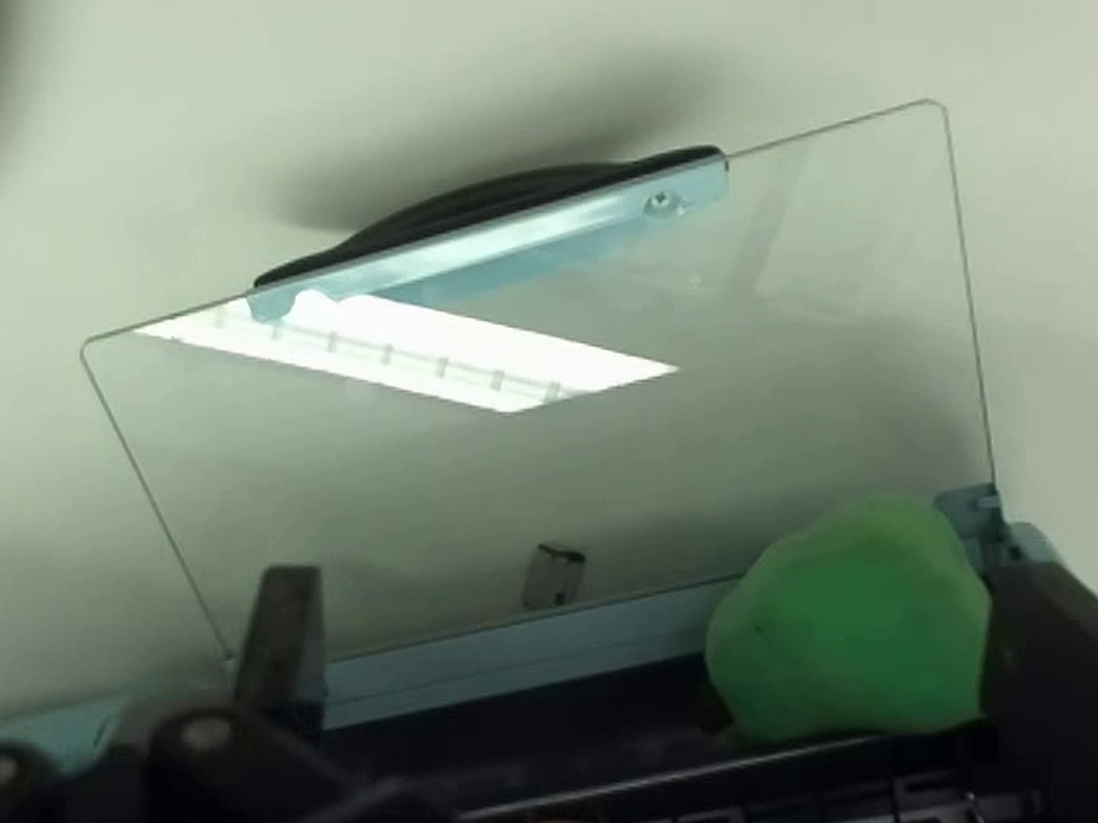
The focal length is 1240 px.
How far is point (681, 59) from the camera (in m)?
0.352
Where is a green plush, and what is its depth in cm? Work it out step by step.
Position in the image: (850, 624)
Opposite edges: (840, 511), (853, 731)
Apparent size = √((853 − 840)² + (731 − 511)²) = 220 px
Actual size ≈ 6.3 cm
Depth = focal length × actual size / apparent size = 1240 × 6.3 / 220 = 35.5 cm
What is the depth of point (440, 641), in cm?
40.9
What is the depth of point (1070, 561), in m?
0.415
